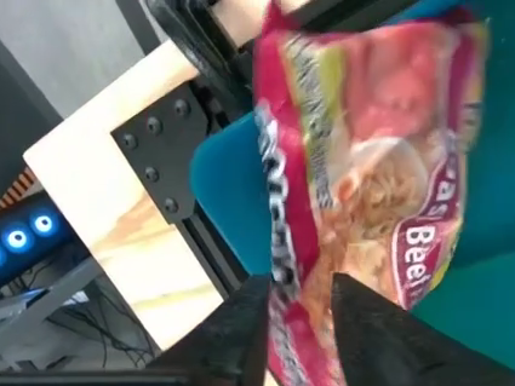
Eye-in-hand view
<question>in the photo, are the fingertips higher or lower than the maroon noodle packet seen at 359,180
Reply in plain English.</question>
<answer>The fingertips are lower in the photo.</answer>
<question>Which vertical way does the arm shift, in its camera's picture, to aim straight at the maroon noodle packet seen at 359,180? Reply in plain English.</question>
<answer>In the gripper's camera frame, the direction toward the maroon noodle packet seen at 359,180 is up.</answer>
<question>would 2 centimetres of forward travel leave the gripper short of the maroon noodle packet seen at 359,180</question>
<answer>Nope</answer>
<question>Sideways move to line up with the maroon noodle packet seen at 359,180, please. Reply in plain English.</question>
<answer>The TCP must translate sideways to align with the maroon noodle packet seen at 359,180, by 1.6 centimetres right.</answer>
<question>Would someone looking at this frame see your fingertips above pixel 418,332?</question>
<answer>Yep.</answer>
